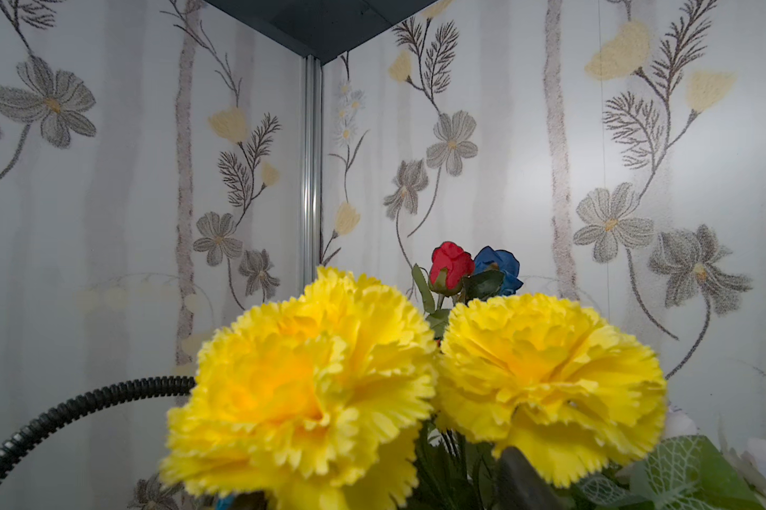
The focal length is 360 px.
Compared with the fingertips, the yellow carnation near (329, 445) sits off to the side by 0.013 metres to the left.
